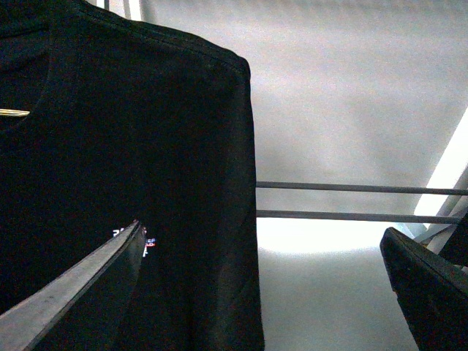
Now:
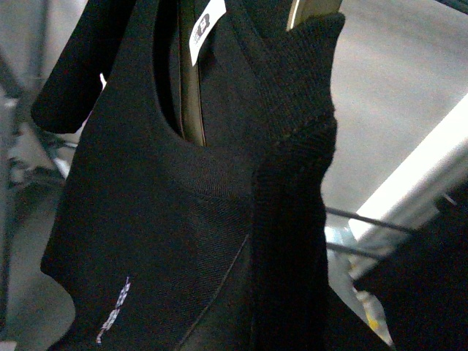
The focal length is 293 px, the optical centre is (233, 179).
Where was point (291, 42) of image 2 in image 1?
moved
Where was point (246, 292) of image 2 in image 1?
on the gripper
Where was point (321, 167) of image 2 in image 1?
on the gripper
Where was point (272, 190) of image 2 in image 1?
moved
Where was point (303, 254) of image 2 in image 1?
on the gripper
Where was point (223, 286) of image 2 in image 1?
on the gripper
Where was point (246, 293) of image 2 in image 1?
on the gripper
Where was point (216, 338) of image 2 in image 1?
on the gripper
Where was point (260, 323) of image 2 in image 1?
on the gripper
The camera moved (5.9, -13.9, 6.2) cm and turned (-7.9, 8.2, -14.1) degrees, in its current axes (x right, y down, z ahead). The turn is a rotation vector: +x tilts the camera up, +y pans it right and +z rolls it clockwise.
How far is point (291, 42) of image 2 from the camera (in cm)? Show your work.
Match in image 1: it moved, so can't triangulate
Depth by eye ≈ 6.2 cm
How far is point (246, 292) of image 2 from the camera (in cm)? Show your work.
Match in image 1: it moves with the camera, so can't triangulate
Depth by eye ≈ 6.7 cm
